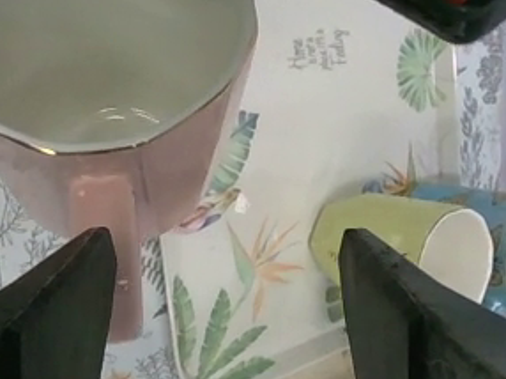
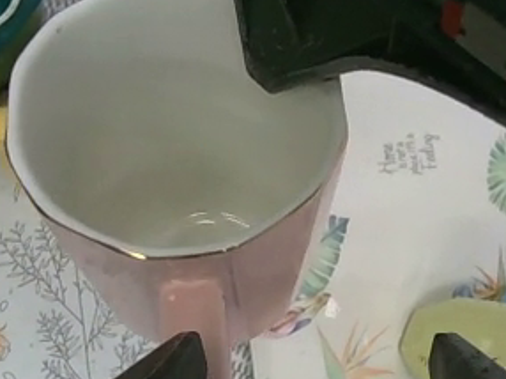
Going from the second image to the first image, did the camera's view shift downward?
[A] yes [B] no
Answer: A
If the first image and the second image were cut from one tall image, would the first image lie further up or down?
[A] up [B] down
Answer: B
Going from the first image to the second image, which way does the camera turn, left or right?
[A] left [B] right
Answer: A
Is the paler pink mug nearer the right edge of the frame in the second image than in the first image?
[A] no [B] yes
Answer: B
